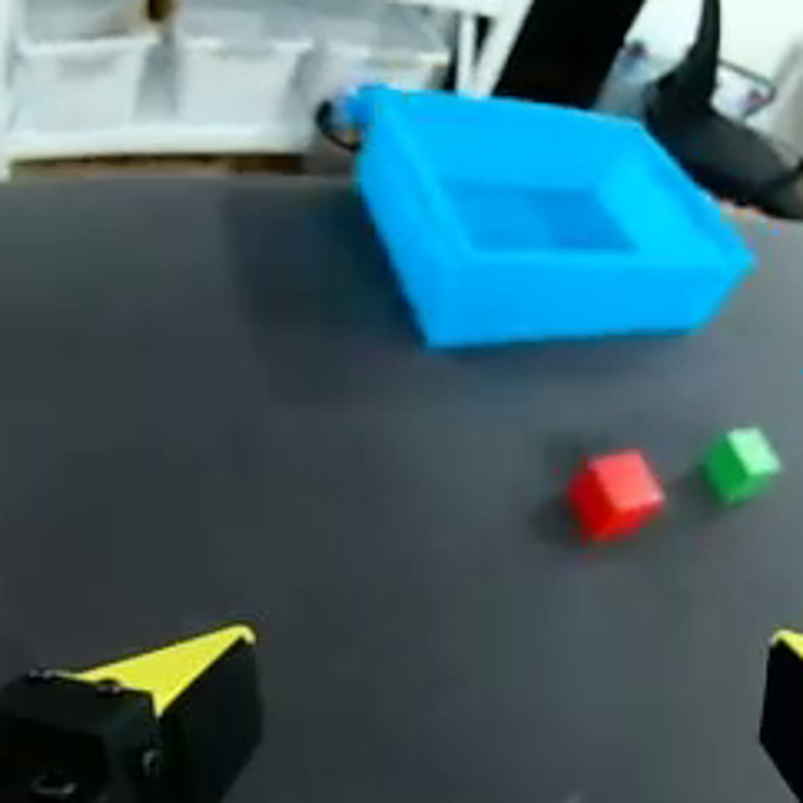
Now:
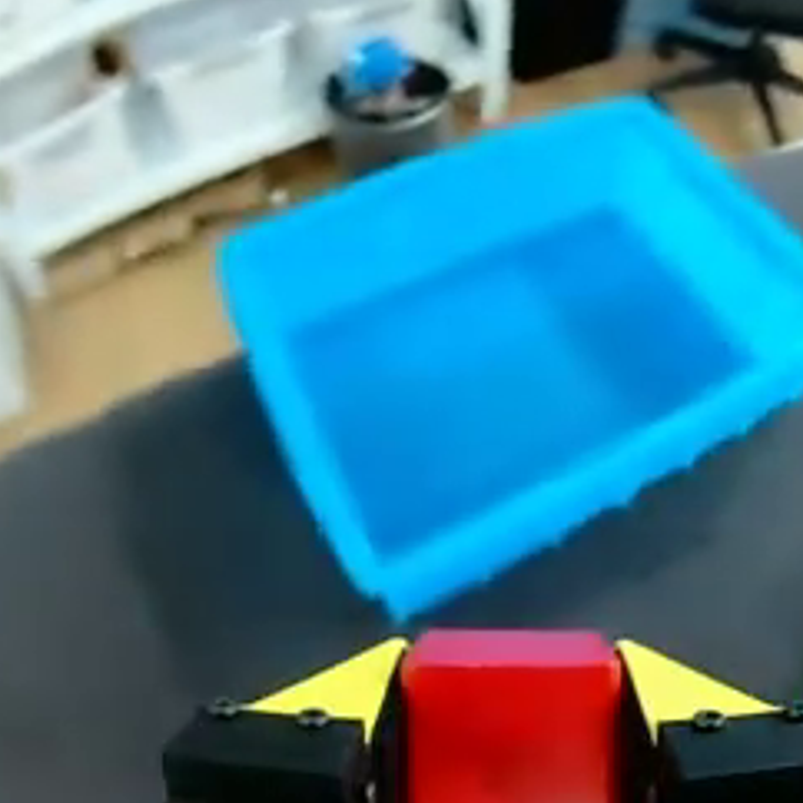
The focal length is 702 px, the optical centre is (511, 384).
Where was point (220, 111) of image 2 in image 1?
[221, 95]
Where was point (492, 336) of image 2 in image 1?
[507, 226]
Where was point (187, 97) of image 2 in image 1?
[202, 71]
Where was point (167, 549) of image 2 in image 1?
[260, 261]
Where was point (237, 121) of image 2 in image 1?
[229, 110]
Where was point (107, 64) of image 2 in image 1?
[155, 12]
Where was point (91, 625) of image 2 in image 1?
[182, 287]
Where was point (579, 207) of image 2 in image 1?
[572, 182]
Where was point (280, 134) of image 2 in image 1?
[259, 137]
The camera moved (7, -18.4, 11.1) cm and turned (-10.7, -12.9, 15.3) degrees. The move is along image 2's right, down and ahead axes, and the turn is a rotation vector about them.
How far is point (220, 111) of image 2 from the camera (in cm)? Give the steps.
Same point in image 1: (221, 95)
Lens distortion: too large to triangulate
Estimated depth ≈ 121.0 cm
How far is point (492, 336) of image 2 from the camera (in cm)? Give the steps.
Same point in image 1: (507, 226)
Lens distortion: small
With the camera's turn undone = (507, 226) rotated by (10.7, 12.9, -15.3) degrees = (607, 63)
Parallax in y = 63 − 336 = -273 px
Pixels from centre = 63 − 384 = -321 px
Depth = (focal length × move down − pixels from centre × move ahead) / parallax = (702 × (-18.4) − (-321) × 11.1) / (-273) = (-12916.8 − (-3563.1)) / (-273) = -9353.7 / (-273) = 34.3 cm
